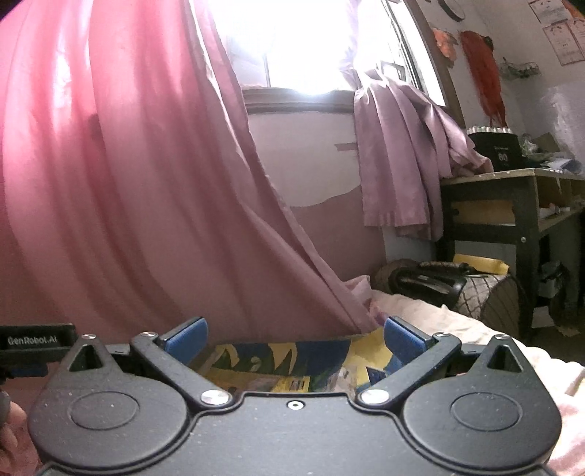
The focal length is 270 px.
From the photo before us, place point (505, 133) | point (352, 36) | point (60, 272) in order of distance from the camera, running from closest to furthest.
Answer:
point (60, 272)
point (505, 133)
point (352, 36)

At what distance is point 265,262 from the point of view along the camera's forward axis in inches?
18.97

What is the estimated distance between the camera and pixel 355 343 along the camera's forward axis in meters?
0.438

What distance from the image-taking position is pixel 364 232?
0.729 metres

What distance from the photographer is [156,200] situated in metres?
0.434

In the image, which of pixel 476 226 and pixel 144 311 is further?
pixel 476 226

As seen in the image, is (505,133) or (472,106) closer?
(505,133)

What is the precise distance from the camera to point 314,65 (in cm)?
71.1

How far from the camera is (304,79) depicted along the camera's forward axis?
2.294 ft

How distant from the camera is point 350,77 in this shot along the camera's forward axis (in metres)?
0.736

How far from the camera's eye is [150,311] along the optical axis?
0.493 metres

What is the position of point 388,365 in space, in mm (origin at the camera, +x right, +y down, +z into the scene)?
(139, 168, 368)

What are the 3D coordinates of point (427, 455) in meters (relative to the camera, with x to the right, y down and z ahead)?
(0.025, 0.038, 0.036)

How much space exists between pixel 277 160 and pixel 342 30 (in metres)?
0.573

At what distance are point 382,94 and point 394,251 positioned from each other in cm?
46.2

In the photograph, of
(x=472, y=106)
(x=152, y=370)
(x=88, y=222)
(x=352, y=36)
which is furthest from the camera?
(x=472, y=106)

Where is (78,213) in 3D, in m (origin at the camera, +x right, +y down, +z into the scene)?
(-0.437, -0.078, 0.416)

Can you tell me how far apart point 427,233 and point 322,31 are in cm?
75.0

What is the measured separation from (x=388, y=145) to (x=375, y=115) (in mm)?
101

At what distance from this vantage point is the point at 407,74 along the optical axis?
0.853 meters

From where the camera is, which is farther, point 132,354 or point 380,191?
point 380,191

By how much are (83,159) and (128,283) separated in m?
0.291

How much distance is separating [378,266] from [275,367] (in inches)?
17.11
